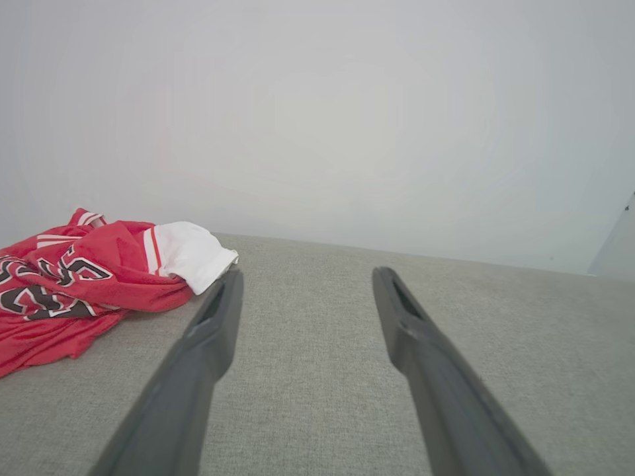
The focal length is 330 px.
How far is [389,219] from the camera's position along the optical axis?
0.656m

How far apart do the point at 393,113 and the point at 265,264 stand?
0.361m

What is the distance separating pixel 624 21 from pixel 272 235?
72.6 cm

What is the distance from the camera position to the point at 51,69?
0.496 m

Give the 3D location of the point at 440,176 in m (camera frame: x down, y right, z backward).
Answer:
(-0.119, 0.236, -0.626)

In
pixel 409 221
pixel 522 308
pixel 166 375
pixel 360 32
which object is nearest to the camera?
pixel 166 375

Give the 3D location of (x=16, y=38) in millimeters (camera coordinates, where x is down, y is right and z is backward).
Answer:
(-318, -480, -472)

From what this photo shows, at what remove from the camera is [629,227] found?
713mm

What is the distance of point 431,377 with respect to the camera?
0.220 ft

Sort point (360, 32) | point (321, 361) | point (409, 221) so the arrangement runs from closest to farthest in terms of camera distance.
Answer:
1. point (321, 361)
2. point (360, 32)
3. point (409, 221)

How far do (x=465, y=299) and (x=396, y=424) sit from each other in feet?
0.649

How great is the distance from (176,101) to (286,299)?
1.332ft

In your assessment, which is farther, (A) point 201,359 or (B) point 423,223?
(B) point 423,223

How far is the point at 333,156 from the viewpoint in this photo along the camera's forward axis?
1.954 feet

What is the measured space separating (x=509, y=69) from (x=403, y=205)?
29.5 centimetres

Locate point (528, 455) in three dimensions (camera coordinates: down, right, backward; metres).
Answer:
(0.035, 0.034, -0.052)

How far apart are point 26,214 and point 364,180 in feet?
2.153

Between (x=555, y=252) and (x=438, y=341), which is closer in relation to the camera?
(x=438, y=341)

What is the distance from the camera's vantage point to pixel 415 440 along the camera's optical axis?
23.0cm

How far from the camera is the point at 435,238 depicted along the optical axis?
2.244 ft

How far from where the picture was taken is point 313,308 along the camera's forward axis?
33.8 cm

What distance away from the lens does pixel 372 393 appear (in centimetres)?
25.7

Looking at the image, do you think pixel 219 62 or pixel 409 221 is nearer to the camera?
pixel 219 62
